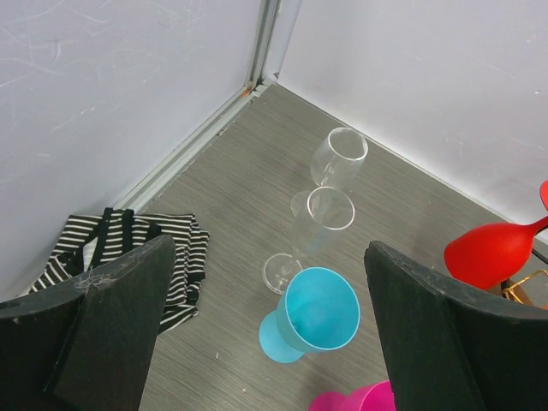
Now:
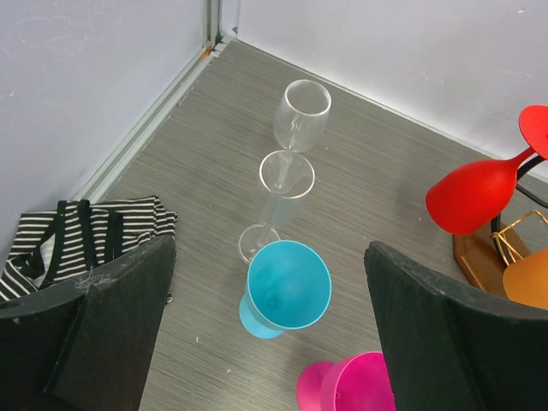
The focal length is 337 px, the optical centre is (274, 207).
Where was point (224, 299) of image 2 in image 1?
[246, 319]
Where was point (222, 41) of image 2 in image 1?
[263, 83]
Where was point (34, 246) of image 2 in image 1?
[77, 246]
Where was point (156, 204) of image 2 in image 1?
[192, 222]
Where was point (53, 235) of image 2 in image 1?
[96, 239]
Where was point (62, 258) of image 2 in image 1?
[100, 260]
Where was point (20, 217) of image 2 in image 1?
[68, 217]
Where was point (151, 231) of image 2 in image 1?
[186, 246]
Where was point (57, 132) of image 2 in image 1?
[116, 145]
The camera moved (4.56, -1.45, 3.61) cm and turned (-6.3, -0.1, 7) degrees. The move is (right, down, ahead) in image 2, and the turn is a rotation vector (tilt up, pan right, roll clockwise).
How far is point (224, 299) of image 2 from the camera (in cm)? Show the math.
In image 1: (246, 319)
Lens distortion: small
Without the rotation = (246, 319) rotated by (6.3, 0.1, -7) degrees = (259, 282)
Parallax in x = 259 - 224 = 35 px
Pixels from centre = 259 - 274 = -15 px
Depth = (focal length × move right - pixels from centre × move ahead) / parallax = (337 × 4.56 - (-15) × 3.61) / 35 = (1536.72 - (-54.15)) / 35 = 1590.87 / 35 = 45.5 cm
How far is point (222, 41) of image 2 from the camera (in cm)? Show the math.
In image 1: (263, 83)
Lens distortion: small
Without the rotation = (263, 83) rotated by (6.3, 0.1, -7) degrees = (245, 41)
Parallax in x = 245 - 222 = 23 px
Pixels from centre = 245 - 274 = -29 px
Depth = (focal length × move right - pixels from centre × move ahead) / parallax = (337 × 4.56 - (-29) × 3.61) / 23 = (1536.72 - (-104.69)) / 23 = 1641.41 / 23 = 71.4 cm
